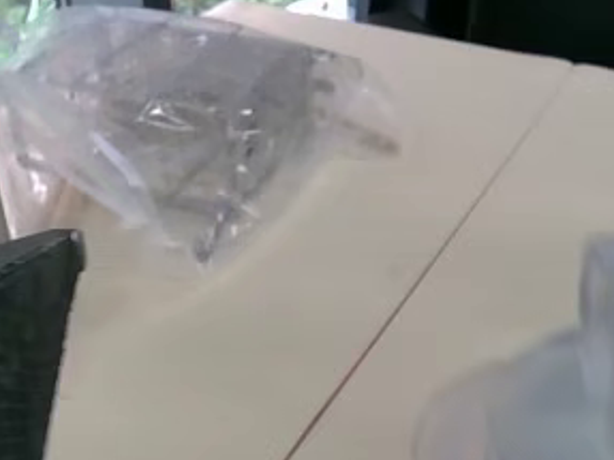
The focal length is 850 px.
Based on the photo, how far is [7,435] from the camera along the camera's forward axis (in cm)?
7.9

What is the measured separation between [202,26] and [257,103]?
0.272ft

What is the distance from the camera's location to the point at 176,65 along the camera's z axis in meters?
0.517

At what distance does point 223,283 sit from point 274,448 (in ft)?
0.385

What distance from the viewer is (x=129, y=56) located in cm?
51.0

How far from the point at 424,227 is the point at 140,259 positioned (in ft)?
0.567

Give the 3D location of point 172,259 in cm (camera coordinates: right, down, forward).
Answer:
(-7.7, 1.7, 48.1)

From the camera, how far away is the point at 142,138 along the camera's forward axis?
1.543ft

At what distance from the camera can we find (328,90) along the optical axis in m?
0.587

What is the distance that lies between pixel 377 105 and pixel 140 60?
0.590ft

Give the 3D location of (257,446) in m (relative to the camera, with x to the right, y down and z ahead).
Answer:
(-0.022, 0.097, 0.383)

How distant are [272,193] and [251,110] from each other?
54 millimetres

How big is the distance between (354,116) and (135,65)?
16.6 centimetres

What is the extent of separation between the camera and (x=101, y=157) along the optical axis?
40.1 cm

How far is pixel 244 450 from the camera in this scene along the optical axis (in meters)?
0.380

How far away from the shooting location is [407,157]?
59.0 cm

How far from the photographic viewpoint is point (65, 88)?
1.586ft

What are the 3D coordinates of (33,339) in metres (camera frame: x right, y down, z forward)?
(-0.028, 0.011, 0.085)
